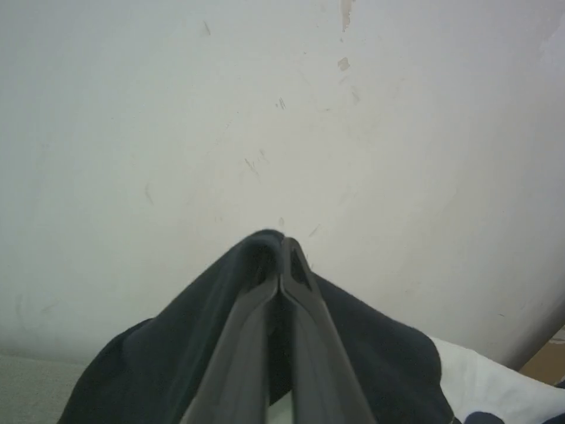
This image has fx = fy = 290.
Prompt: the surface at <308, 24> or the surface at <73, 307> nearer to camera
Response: The surface at <308, 24>

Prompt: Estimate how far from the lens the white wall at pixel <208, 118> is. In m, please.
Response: About 0.381 m

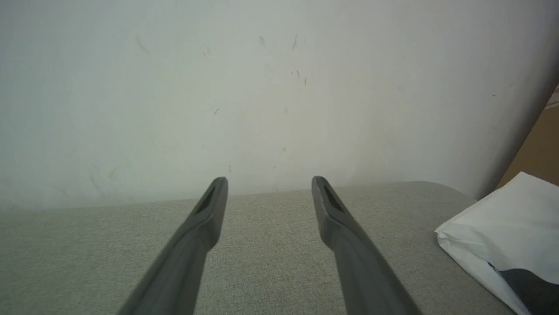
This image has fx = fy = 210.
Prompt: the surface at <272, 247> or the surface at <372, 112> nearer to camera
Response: The surface at <272, 247>

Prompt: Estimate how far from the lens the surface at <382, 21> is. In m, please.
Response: About 0.448 m

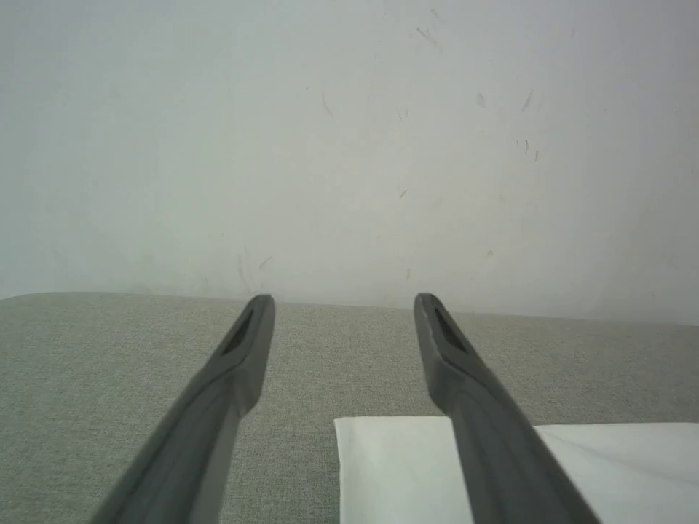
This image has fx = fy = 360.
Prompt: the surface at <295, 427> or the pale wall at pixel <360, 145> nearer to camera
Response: The surface at <295, 427>

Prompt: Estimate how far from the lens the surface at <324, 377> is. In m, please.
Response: About 0.308 m

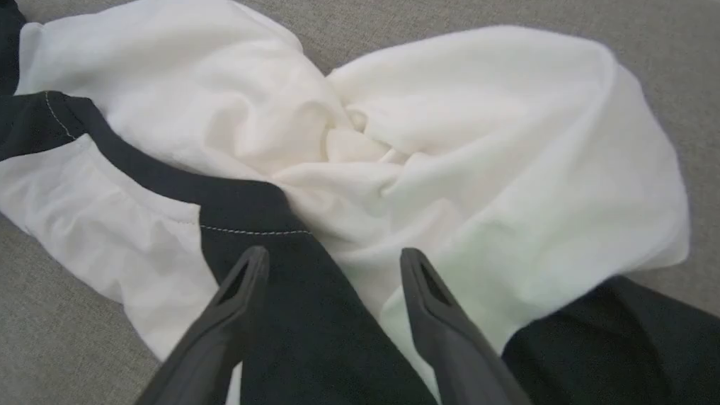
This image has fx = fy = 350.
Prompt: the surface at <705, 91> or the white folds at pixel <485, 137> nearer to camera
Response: The white folds at pixel <485, 137>

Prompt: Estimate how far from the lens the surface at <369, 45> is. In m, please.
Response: About 0.215 m

